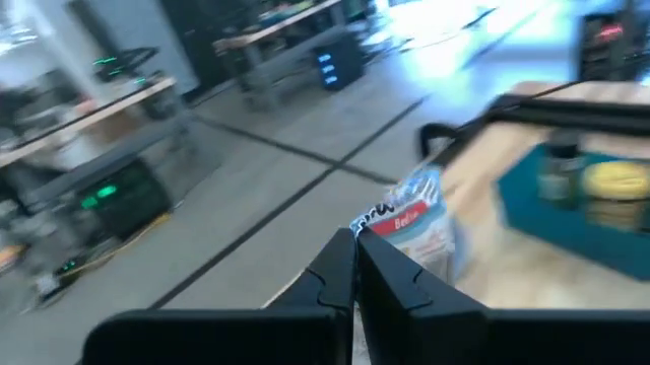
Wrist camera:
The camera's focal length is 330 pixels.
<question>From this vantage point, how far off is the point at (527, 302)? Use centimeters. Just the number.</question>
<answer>35.9</answer>
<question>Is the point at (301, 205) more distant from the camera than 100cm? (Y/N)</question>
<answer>Y</answer>
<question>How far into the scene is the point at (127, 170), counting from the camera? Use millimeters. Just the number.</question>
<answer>2443</answer>
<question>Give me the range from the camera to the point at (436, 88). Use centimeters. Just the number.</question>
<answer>301.9</answer>
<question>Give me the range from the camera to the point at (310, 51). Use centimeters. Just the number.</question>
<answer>359.4</answer>
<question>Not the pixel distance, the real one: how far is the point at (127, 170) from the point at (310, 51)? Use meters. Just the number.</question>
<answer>2.213</answer>
